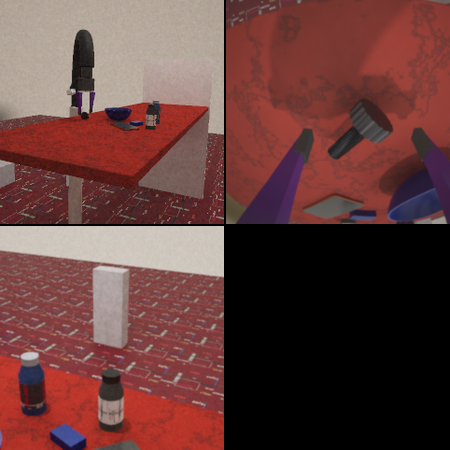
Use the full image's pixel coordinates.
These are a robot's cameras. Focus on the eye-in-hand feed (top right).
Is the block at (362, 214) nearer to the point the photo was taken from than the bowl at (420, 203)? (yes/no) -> no
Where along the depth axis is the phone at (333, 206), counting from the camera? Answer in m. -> around 0.242 metres
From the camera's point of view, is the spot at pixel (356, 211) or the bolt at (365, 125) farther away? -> the spot at pixel (356, 211)
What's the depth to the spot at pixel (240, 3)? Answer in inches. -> around 28.0 inches
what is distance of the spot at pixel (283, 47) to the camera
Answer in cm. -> around 11.2 centimetres
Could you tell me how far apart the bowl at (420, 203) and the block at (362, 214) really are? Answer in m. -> around 0.124 metres
